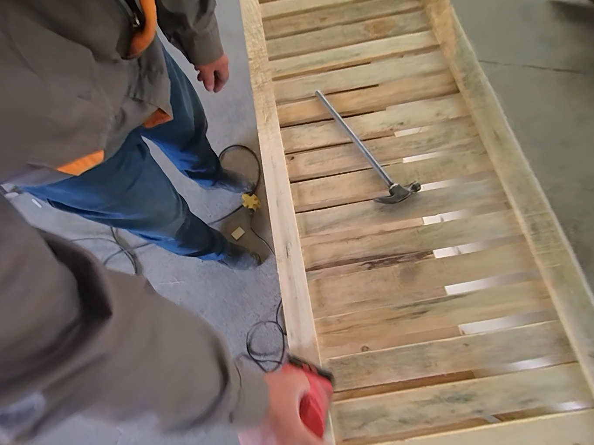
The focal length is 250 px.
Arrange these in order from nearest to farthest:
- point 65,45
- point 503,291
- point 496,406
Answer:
1. point 65,45
2. point 496,406
3. point 503,291

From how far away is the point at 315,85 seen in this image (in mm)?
714

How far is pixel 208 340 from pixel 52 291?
0.612ft

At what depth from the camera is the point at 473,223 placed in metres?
0.594

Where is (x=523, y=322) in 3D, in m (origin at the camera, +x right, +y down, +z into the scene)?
(0.470, 0.208, 0.524)

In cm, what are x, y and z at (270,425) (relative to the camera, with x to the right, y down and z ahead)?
(-3.6, 27.7, 34.4)

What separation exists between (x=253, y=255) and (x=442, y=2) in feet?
3.535

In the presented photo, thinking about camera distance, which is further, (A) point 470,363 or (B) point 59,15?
(A) point 470,363

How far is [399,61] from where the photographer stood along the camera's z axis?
73.8cm

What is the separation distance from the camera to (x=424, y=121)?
26.35 inches

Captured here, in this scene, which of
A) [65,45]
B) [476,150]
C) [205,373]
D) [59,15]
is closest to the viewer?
[59,15]

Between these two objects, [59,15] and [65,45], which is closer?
[59,15]

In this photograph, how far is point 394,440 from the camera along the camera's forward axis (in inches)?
18.51

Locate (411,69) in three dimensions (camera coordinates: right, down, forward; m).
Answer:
(0.332, -0.444, 0.729)

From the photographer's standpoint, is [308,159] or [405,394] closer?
[405,394]

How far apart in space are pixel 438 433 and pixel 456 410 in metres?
0.053

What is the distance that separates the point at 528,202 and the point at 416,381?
18.95 inches

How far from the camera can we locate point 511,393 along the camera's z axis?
0.485m

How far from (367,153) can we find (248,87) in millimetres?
970

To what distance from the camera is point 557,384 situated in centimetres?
48.8

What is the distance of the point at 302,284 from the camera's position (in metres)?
0.555

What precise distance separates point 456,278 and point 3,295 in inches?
26.26

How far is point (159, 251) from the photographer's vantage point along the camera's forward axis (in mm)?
1106
